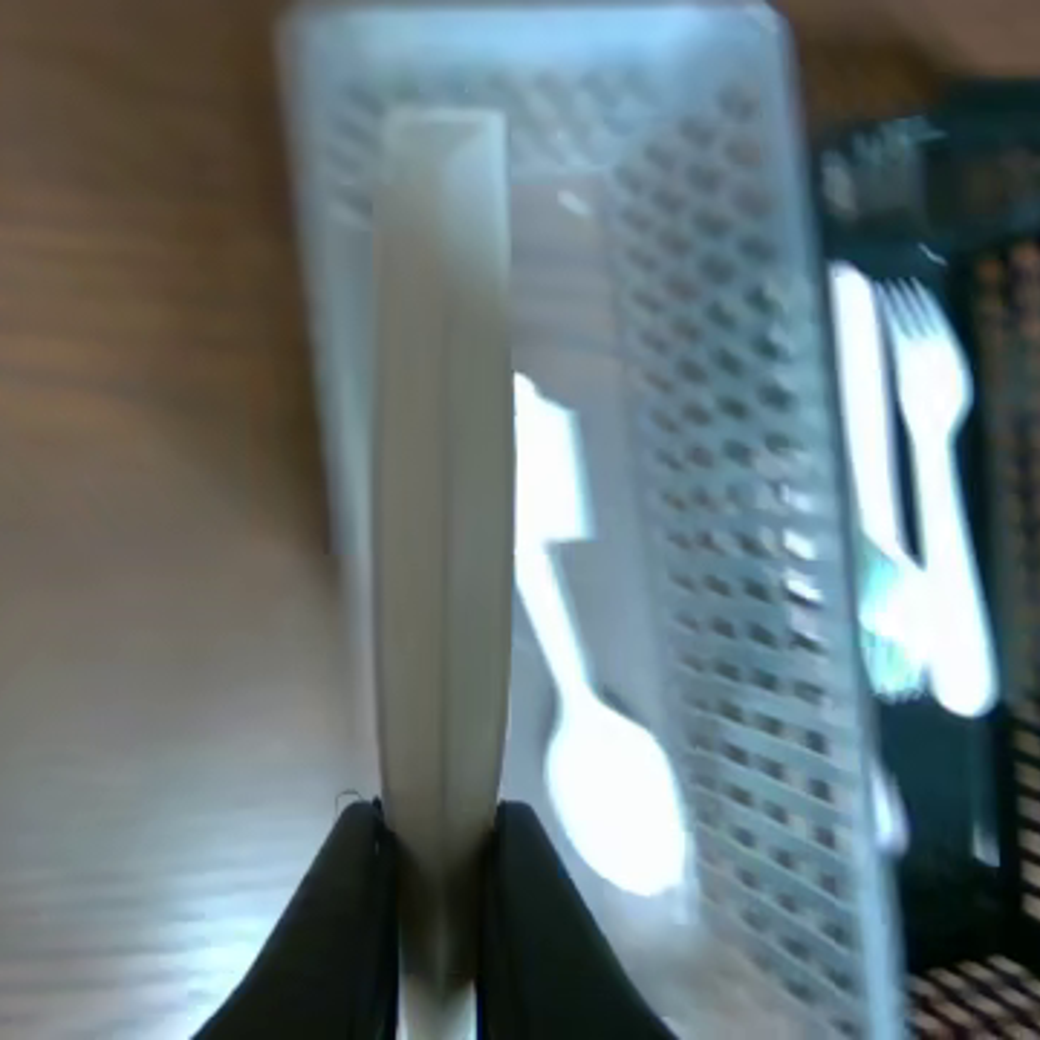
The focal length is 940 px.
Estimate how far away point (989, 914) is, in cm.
34.8
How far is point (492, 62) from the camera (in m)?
0.239
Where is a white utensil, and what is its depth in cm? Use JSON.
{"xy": [613, 795], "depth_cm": 32.2}
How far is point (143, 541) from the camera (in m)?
0.290
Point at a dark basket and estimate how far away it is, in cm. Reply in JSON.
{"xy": [1006, 197], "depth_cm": 30.5}
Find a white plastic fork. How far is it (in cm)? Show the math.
Pixel: (928, 359)
Endpoints: (917, 281), (974, 713)
Span in the image = √((974 - 917)² + (713 - 281)²) = 436 px
Actual span ≈ 16.1 cm
Depth = focal length · actual span / span in the image = 940 · 16.1 / 436 = 34.7 cm
